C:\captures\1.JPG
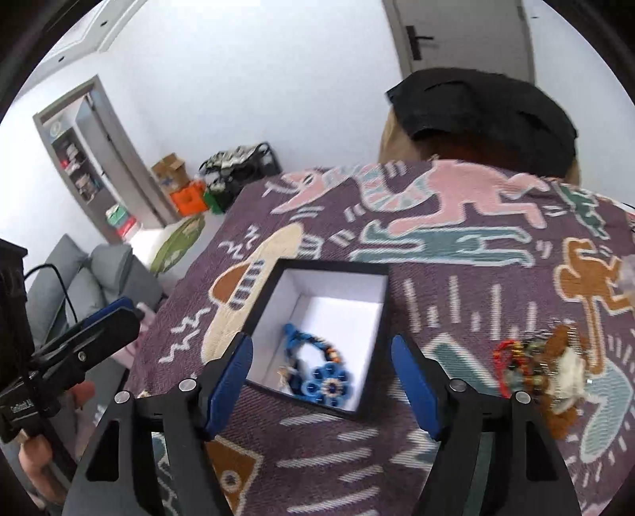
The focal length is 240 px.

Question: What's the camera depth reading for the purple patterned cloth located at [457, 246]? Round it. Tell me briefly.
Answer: 25 cm, roughly.

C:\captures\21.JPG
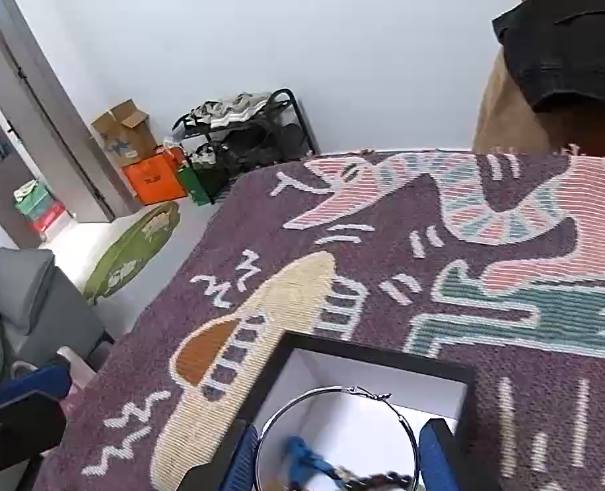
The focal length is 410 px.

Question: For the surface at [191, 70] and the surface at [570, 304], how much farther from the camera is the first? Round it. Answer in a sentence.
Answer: My estimate is 171 cm.

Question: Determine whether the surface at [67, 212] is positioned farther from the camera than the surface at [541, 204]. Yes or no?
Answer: Yes

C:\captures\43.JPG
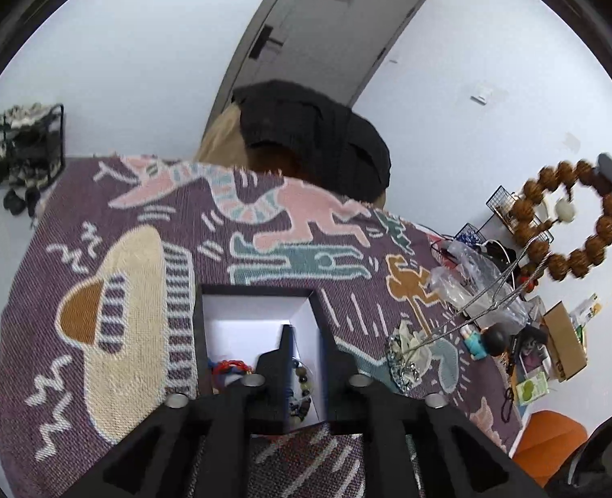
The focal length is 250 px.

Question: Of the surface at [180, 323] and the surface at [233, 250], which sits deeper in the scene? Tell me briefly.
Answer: the surface at [233, 250]

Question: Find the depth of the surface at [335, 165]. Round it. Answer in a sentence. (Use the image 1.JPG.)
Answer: The depth is 171 cm.

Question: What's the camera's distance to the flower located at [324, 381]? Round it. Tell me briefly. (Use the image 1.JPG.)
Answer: Close to 18 cm.

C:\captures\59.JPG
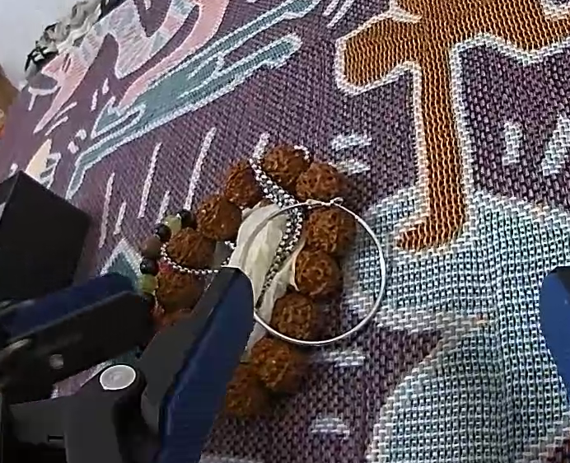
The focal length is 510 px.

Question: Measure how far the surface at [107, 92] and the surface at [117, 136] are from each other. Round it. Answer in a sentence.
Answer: The distance is about 9 cm.

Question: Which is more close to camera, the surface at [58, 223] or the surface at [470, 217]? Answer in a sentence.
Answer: The surface at [470, 217] is the nearer one.

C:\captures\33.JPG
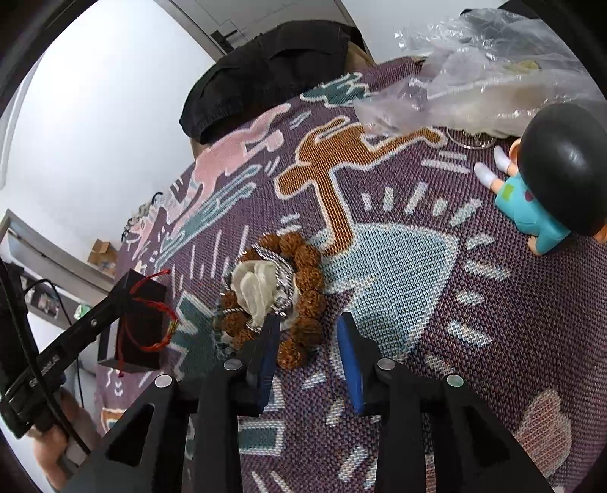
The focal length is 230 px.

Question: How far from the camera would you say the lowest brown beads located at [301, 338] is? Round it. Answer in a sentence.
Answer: It's roughly 14 cm from the lens.

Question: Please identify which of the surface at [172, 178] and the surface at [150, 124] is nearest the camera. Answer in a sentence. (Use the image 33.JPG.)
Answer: The surface at [150, 124] is closer to the camera.

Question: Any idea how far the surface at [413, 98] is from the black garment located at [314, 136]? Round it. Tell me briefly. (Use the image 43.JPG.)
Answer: approx 98 cm

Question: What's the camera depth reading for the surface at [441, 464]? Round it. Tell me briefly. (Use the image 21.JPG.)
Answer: 9 cm.

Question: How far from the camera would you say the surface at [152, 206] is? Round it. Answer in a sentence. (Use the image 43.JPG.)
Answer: It's about 28 cm away.

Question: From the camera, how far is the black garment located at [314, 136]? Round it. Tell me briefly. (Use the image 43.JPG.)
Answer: Looks like 59 cm.

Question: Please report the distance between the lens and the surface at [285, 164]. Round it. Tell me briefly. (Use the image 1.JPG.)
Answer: Around 180 cm.

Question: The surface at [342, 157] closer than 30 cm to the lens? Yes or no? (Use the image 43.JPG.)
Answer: No

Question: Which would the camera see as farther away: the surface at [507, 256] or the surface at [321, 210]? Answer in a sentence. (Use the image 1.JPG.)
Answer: That's the surface at [321, 210].

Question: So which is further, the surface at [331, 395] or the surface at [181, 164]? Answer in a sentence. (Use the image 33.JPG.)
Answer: I think the surface at [181, 164].

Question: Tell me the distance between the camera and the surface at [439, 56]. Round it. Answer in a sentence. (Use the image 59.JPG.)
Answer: It's 20 cm away.

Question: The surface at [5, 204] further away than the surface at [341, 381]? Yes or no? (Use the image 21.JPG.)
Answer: Yes

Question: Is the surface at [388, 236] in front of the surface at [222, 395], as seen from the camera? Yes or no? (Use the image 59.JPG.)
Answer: No

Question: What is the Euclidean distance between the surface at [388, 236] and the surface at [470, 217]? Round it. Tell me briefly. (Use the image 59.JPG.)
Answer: approx 3 cm

